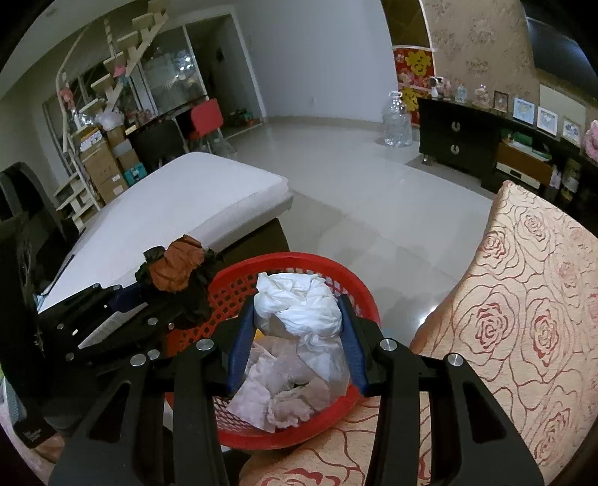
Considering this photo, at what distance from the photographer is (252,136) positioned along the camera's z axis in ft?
8.90

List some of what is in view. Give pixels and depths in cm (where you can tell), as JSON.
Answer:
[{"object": "rose-patterned peach cloth-covered worktop", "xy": [523, 318]}, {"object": "bunched white tissue", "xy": [299, 307], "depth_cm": 10.6}]

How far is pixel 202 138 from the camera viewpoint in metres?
2.18

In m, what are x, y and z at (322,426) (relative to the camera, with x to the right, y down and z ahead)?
(0.016, 0.112, 0.111)

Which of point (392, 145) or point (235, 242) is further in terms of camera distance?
point (392, 145)

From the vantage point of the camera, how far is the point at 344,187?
48.89 inches

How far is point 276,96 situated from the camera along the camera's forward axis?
2.75m

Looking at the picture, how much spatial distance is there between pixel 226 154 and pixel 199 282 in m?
2.58

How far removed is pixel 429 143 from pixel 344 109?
1261mm

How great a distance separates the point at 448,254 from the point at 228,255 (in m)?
0.77

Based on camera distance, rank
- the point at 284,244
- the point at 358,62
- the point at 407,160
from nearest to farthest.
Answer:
the point at 284,244, the point at 407,160, the point at 358,62

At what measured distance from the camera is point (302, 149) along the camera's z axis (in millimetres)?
1849

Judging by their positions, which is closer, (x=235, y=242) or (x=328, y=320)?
(x=328, y=320)

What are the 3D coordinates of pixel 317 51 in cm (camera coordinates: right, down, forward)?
(21.3, -199.9, 172.7)

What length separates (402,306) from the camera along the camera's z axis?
0.66 metres

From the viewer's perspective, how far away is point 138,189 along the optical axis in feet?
2.46

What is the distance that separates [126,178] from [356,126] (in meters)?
2.36

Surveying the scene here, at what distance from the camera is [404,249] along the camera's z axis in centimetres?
82.1
